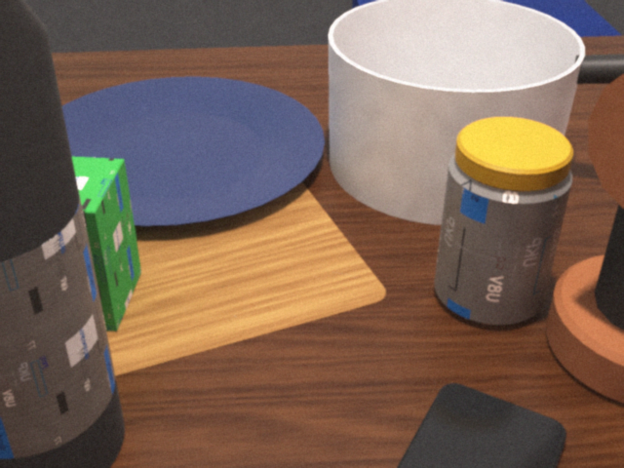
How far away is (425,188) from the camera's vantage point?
0.598 m

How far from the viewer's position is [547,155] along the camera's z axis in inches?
18.24

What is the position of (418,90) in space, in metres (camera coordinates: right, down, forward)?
(0.075, -0.101, 0.552)

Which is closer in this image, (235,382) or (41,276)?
(41,276)

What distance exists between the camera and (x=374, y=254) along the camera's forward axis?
1.913 ft

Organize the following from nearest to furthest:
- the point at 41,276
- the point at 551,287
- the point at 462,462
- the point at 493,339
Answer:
the point at 41,276 < the point at 462,462 < the point at 493,339 < the point at 551,287

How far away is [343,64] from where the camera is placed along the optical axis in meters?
0.593

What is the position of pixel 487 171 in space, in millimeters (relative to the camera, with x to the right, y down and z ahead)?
(101, -36, 457)

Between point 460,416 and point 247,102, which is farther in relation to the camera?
point 247,102

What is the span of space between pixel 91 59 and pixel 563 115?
0.523m

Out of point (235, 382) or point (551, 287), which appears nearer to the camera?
point (235, 382)

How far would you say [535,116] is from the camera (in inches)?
22.48

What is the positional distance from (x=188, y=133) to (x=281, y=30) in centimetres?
196.6

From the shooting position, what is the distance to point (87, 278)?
36.7 centimetres

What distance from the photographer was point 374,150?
60.1cm

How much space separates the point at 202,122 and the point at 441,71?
0.756 feet

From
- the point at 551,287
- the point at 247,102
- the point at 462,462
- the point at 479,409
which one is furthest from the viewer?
the point at 247,102

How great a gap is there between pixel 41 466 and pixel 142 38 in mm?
2315

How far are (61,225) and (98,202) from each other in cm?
13.2

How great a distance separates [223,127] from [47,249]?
417mm

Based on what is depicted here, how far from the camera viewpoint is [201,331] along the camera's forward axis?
1.687ft

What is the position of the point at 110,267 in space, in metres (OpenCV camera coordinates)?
(-0.126, 0.021, 0.492)

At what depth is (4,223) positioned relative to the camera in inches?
12.27
